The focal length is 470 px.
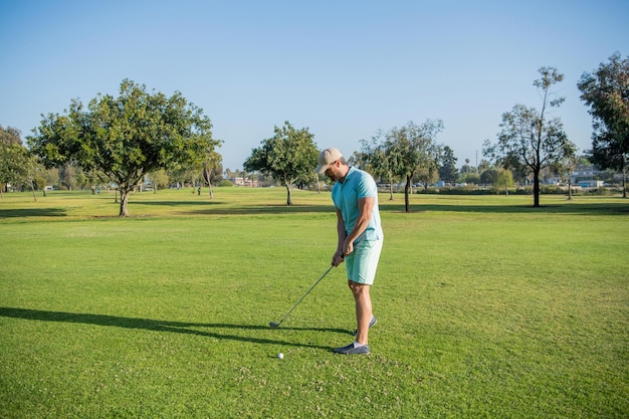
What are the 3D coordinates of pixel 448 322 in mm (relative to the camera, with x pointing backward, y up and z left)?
(-7672, -1838, -2191)

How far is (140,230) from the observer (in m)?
25.5

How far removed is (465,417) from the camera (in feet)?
15.1

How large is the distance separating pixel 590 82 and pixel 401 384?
5072 cm

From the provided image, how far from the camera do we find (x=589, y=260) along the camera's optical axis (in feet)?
44.7

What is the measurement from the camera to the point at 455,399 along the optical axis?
16.3 feet

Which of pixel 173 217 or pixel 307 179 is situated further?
pixel 307 179

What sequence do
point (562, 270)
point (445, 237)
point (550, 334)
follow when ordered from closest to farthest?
point (550, 334)
point (562, 270)
point (445, 237)

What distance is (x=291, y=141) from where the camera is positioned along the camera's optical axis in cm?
6041

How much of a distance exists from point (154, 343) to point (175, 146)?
34.8 m

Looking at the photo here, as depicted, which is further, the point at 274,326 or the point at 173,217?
the point at 173,217

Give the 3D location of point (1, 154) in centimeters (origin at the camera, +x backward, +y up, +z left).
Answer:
(-7494, 882, 4994)

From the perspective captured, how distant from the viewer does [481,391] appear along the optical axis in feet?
16.9

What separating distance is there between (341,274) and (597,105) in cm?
4247

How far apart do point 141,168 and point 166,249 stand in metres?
28.8

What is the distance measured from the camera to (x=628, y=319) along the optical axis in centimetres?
778

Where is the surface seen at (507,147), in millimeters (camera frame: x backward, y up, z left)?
(-53031, 7034, -21838)

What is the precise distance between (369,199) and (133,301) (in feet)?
18.1

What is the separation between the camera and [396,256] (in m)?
14.7

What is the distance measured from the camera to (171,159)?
40938mm

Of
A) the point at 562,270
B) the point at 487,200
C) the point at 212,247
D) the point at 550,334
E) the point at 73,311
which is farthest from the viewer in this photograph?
the point at 487,200

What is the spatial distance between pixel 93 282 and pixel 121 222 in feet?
77.6

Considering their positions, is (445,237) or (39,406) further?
(445,237)
